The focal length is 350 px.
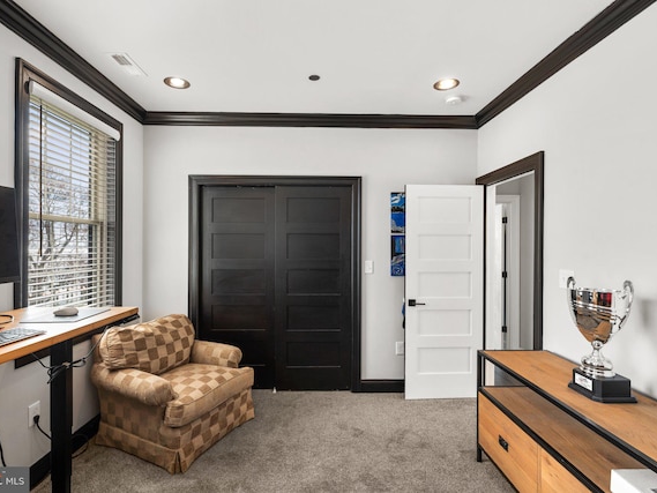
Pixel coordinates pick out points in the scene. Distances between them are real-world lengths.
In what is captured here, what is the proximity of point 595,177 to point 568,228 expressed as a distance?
34cm

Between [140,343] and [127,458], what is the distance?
697 millimetres

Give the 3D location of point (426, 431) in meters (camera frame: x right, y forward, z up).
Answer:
(0.71, 2.56, -1.34)

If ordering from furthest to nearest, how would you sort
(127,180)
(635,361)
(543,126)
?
(127,180) → (543,126) → (635,361)

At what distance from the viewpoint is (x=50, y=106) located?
2086 millimetres

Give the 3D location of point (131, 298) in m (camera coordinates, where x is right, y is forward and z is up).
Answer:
(-1.68, 2.93, -0.44)

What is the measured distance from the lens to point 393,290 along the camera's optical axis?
3290mm

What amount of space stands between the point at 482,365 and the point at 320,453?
1.18 m

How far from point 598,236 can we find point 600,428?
1.04m

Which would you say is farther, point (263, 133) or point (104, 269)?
point (263, 133)

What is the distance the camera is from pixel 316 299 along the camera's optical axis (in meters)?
3.29

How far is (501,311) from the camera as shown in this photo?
4.50 meters

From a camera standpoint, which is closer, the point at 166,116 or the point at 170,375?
the point at 170,375

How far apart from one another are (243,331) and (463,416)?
1998 millimetres

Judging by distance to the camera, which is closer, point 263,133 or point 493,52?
point 493,52

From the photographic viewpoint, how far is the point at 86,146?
2454 millimetres

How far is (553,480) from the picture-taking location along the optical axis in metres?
1.53

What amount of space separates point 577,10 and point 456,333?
237 centimetres

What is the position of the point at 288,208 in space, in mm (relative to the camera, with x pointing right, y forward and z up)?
(-380, 3248, 354)

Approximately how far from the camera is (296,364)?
3.29 meters

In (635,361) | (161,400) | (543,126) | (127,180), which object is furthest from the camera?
(127,180)

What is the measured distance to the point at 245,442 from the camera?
236 cm

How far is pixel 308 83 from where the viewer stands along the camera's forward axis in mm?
2563
